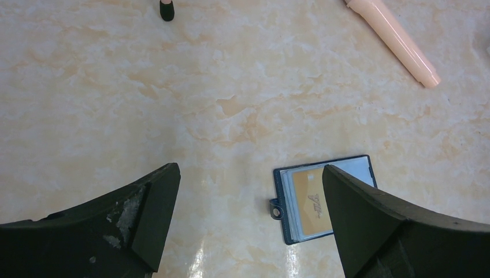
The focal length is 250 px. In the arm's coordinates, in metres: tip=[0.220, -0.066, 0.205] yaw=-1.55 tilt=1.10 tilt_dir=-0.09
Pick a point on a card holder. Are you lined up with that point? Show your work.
Card holder: at (303, 228)
Where the gripper would land if lowered vertically: (216, 184)
Offset right in the picture ~ 0.118 m
Offset up in the picture ~ -0.056 m
Picture right, in the arm's axes = (cos(yaw), sin(yaw)) = (cos(-1.55), sin(-1.55)) = (0.021, -1.000)
Picture up, in the arm's axes = (-sin(yaw), cos(yaw)) = (1.000, 0.021)
Move = offset right * picture right + offset up * picture up = 0.118 * (0.021, -1.000) + (-0.056) * (1.000, 0.021) = (-0.054, -0.119) m
Target = tip + move = (0.220, -0.066) + (-0.054, -0.119) = (0.166, -0.185) m
Length of the move = sqrt((-0.054)**2 + (-0.119)**2) = 0.131 m
Lined up (within 0.02 m)? 0.131 >= 0.02, so no
